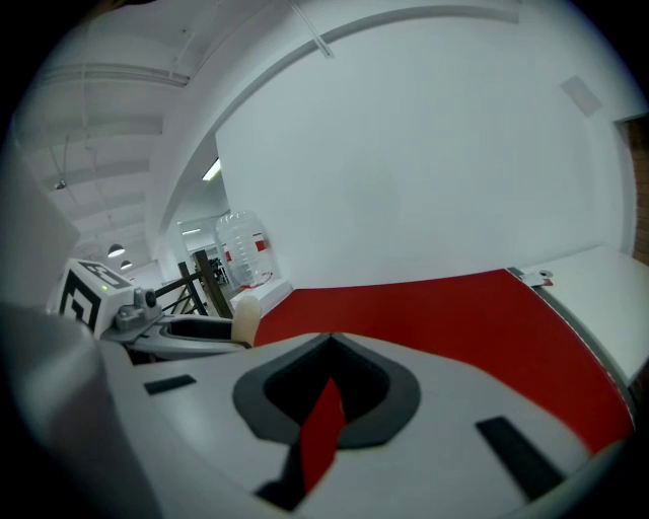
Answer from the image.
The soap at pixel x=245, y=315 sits 13.2 centimeters from the camera.
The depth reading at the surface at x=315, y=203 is 73.3 centimeters.
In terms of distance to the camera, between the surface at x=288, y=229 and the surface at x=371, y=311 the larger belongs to the surface at x=288, y=229.
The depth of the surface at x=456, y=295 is 46.5 centimeters.
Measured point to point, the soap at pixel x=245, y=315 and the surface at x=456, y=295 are 66.2 centimeters apart.
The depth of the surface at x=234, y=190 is 92.1 centimeters.
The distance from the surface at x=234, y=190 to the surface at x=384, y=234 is 100.3 centimeters.
